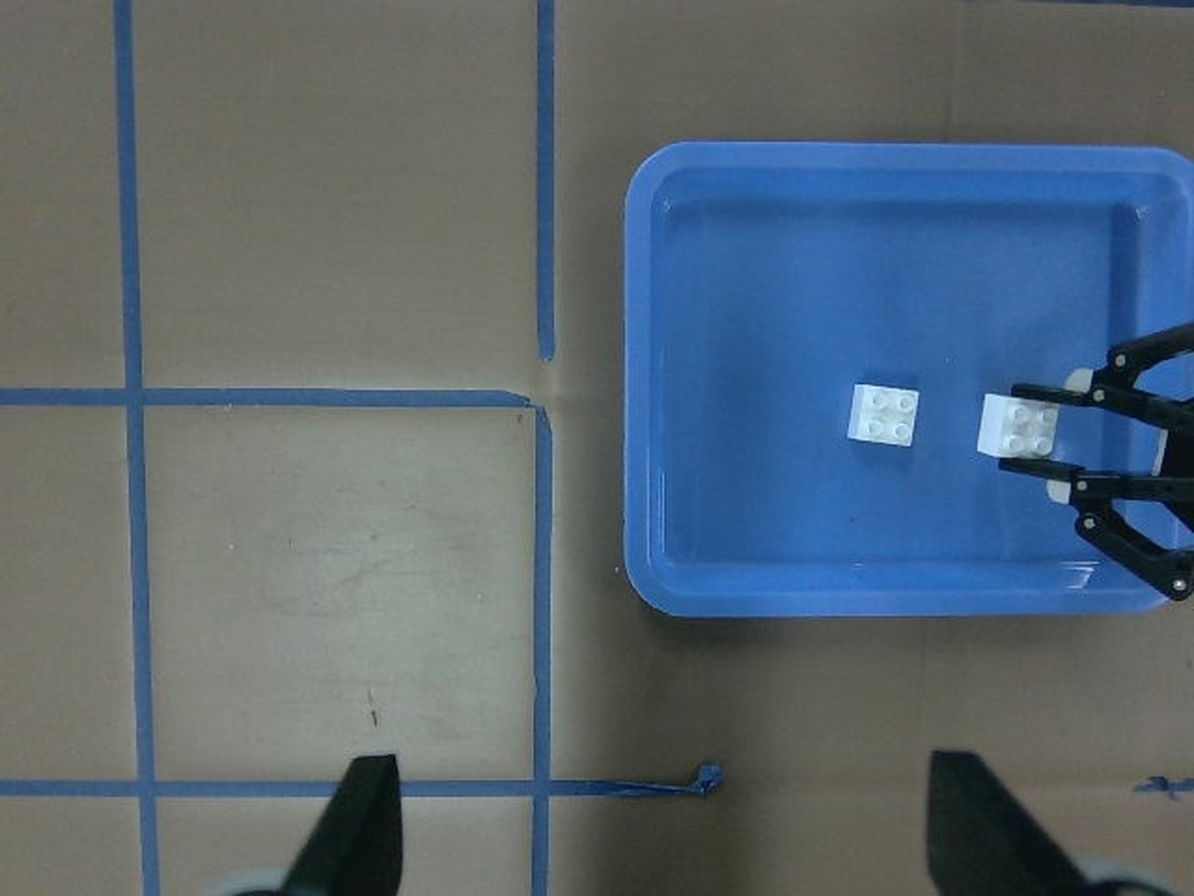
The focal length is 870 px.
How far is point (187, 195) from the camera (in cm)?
50.4
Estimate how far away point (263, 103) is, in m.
0.50
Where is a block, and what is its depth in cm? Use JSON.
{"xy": [881, 411], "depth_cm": 50.3}
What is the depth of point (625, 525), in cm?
49.5
